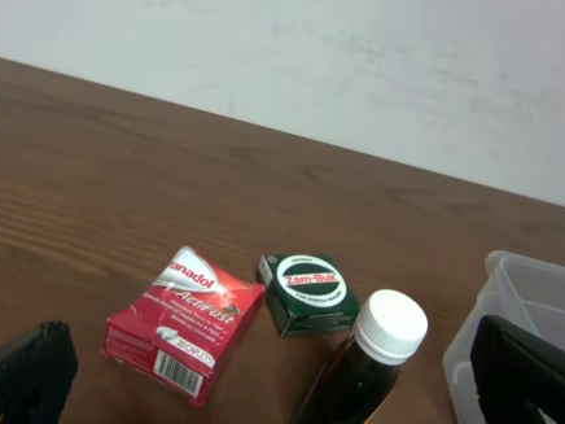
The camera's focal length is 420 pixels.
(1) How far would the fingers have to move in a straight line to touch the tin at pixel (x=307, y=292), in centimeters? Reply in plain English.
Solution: The tin at pixel (x=307, y=292) lies roughly 23.7 centimeters from the fingertips.
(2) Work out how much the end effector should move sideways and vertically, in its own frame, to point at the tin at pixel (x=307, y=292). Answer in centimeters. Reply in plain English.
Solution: In the gripper's frame, pointing the fingers straight at the tin at pixel (x=307, y=292) calls for a shift of 3.4 centimeters to the right and 14.1 centimeters down.
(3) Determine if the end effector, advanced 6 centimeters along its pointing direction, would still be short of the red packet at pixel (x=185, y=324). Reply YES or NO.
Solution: YES
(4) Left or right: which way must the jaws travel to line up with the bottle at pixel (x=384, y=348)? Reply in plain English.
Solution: Aligning the TCP with the bottle at pixel (x=384, y=348) requires a shift to the right.
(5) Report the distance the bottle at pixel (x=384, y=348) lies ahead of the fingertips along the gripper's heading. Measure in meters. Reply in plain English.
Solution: Only counting the approach direction, the bottle at pixel (x=384, y=348) is forward of the fingertip plane by 0.069 meters.
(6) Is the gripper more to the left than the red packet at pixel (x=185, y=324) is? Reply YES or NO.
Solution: NO
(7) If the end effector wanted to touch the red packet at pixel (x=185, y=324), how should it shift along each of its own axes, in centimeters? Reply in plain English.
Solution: Using the gripper's own axes, the move from the fingertips to the red packet at pixel (x=185, y=324) is 4.7 centimeters to the left, 11.5 centimeters down and 12.5 centimeters forward.
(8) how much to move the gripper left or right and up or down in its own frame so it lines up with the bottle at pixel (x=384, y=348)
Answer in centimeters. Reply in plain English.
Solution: The in-plane displacement from the gripper axis to the bottle at pixel (x=384, y=348) amounts to 5.5 centimeters to the right and 7.6 centimeters down.
